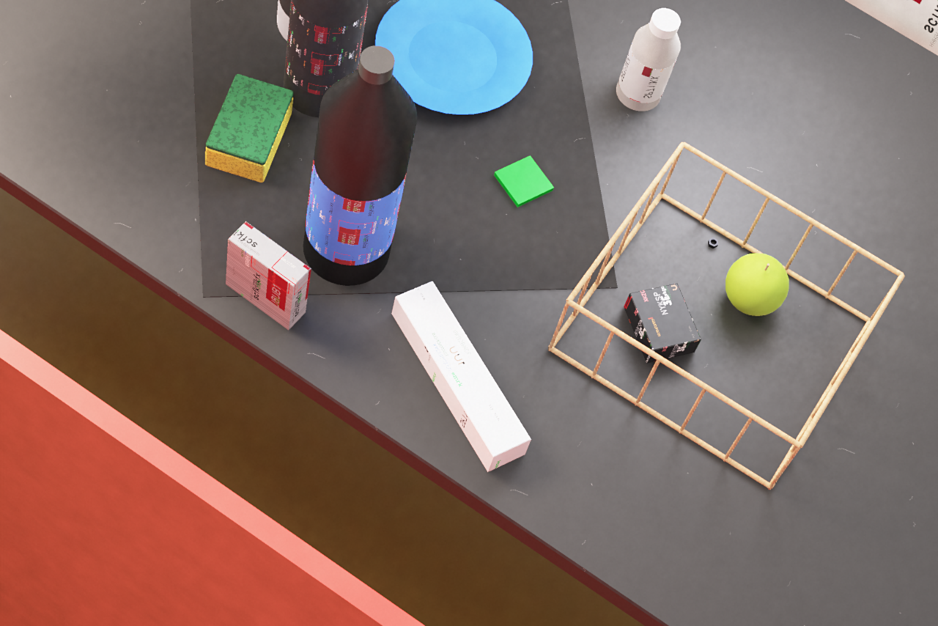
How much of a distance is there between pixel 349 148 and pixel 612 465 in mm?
410

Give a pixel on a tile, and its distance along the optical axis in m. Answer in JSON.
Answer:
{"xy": [523, 181], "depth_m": 1.848}

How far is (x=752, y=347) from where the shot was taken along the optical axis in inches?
70.74

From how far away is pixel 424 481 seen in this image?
2505 mm

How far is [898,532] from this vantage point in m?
1.717

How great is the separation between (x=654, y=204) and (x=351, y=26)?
374 millimetres

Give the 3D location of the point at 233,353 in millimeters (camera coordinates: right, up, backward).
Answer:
(-343, -59, -2561)

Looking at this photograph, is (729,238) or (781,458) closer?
(781,458)

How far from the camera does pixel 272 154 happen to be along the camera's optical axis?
1.811 metres

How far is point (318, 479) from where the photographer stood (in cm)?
248.3

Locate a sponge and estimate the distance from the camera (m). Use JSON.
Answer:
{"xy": [249, 127], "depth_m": 1.792}

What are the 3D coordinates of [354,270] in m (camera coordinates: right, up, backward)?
(-0.113, 0.042, -1.736)

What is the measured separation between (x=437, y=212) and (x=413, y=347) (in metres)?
0.164

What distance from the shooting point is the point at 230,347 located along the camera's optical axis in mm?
2565

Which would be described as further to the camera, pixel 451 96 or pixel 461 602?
pixel 461 602

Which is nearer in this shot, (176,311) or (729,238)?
(729,238)

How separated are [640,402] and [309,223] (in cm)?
37.0

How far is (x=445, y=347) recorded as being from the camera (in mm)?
1704

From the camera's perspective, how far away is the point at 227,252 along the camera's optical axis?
1689 millimetres
